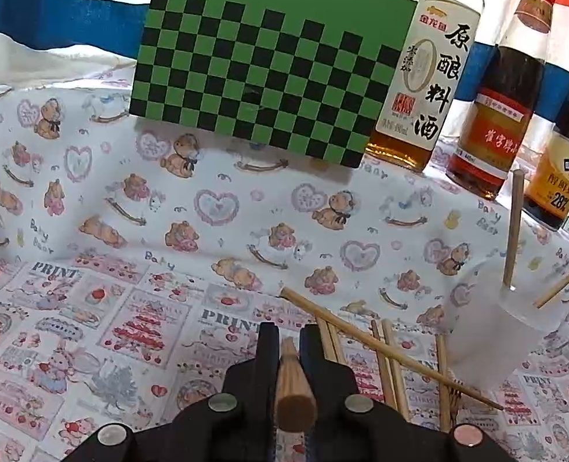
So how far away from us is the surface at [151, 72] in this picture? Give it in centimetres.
Roughly 21.6 centimetres from the viewpoint.
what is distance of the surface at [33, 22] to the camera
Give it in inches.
Estimated at 8.7 inches.
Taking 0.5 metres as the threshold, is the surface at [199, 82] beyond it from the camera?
no
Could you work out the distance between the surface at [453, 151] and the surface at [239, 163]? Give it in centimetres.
Looks like 22.0 centimetres.
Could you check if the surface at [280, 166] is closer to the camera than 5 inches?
no
